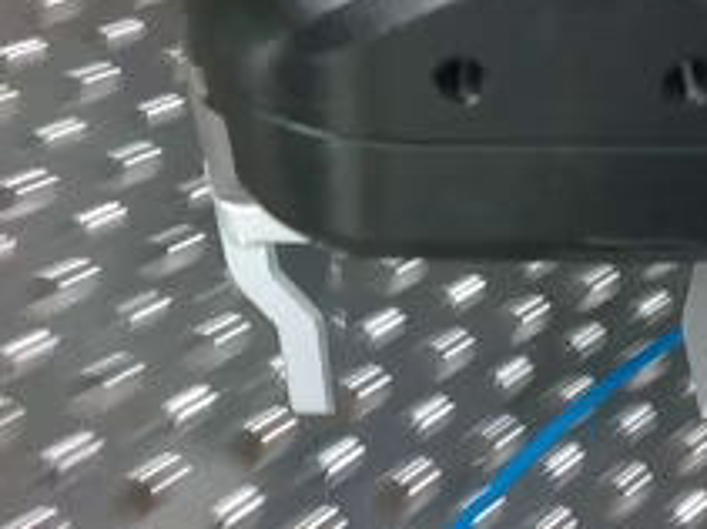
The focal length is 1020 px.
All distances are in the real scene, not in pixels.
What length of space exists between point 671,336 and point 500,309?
3.9cm

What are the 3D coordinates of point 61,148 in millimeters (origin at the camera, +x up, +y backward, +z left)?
(22, -200, 54)

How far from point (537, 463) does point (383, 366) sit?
3.5 cm

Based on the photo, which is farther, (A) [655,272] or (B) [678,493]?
(A) [655,272]

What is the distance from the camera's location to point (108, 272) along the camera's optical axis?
7.45 inches

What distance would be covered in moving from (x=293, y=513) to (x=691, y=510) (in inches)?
3.12

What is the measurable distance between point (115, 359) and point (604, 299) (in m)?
0.100

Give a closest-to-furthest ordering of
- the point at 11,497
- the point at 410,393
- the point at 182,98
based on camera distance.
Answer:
the point at 11,497, the point at 410,393, the point at 182,98

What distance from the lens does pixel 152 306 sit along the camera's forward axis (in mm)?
188

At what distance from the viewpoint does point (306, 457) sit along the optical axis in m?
0.180

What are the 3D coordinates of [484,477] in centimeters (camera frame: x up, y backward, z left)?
(-4.0, -18.6, -2.4)

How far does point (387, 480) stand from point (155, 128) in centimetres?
8.3

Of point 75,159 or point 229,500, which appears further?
point 75,159

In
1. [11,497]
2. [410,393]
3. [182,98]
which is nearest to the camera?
[11,497]

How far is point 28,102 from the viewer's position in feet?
0.667

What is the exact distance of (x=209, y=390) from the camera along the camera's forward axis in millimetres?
182

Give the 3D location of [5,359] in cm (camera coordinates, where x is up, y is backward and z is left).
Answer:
(-1.6, -17.7, 5.8)

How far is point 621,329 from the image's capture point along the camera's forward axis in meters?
0.210

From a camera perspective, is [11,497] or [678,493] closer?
[11,497]

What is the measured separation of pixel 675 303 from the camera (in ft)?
0.711

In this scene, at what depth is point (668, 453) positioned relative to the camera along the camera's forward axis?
199 millimetres

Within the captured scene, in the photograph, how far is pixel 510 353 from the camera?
0.201 m

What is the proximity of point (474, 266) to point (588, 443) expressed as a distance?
4.3 centimetres
